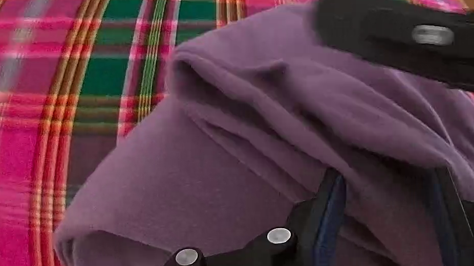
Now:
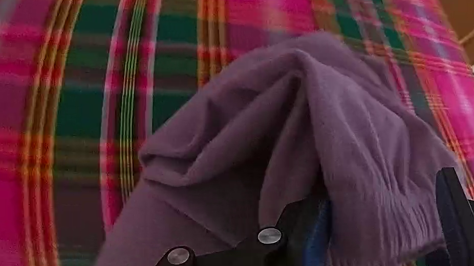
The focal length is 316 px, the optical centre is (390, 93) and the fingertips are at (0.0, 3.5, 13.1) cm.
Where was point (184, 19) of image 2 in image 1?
[204, 4]
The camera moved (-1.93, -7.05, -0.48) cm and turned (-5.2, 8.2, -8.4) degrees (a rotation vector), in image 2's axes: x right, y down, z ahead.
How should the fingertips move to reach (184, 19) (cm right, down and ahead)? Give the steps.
In image 1: (204, 4)
Lens distortion: too large to triangulate
Depth ≈ 22.2 cm
Right of the camera ≈ -17.6 cm
Down from the camera ≈ -6.3 cm
Offset = (right, down, depth) − fingertips = (-17.6, -6.3, 22.2) − (0.0, 3.5, 13.1) = (-17.6, -9.8, 9.1) cm
If I closed now, would that point be between the fingertips? no
